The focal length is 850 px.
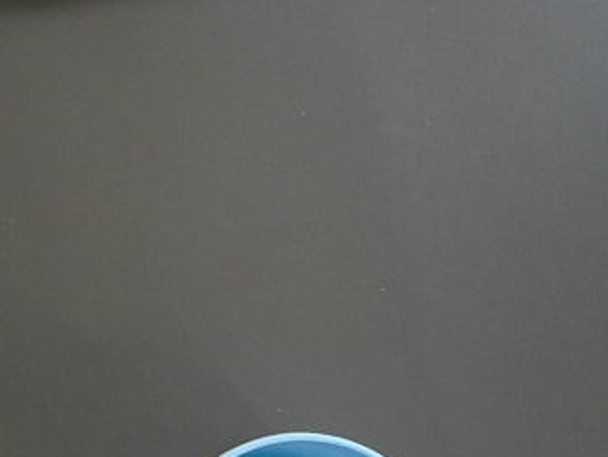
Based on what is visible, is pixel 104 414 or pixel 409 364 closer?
pixel 104 414

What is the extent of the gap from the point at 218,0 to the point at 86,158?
3.02 inches

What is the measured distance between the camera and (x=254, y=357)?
0.949ft

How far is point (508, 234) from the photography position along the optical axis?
1.037ft

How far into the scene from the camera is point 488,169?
1.047ft

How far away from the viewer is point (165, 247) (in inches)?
11.40

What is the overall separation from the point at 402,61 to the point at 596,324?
0.12 m

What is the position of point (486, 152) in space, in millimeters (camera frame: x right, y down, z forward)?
(67, -28, 320)

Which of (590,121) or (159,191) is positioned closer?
(159,191)

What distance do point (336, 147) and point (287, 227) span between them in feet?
0.12

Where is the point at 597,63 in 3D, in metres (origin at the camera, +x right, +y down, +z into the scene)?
(0.112, -0.064, 0.337)

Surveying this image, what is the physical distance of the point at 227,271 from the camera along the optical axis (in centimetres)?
29.3

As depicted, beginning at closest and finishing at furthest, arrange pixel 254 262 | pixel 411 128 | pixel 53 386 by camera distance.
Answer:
pixel 53 386, pixel 254 262, pixel 411 128

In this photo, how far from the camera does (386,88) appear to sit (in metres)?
0.32

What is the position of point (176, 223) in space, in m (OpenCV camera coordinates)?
(-0.044, -0.002, 0.292)

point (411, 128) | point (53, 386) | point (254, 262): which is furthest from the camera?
point (411, 128)

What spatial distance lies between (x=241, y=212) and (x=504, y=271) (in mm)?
97

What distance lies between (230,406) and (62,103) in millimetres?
120

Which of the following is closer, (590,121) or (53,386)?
(53,386)

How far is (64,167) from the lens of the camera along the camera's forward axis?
0.944 feet

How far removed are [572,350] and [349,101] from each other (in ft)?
0.39

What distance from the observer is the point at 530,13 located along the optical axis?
1.098 feet

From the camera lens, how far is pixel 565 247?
319 millimetres
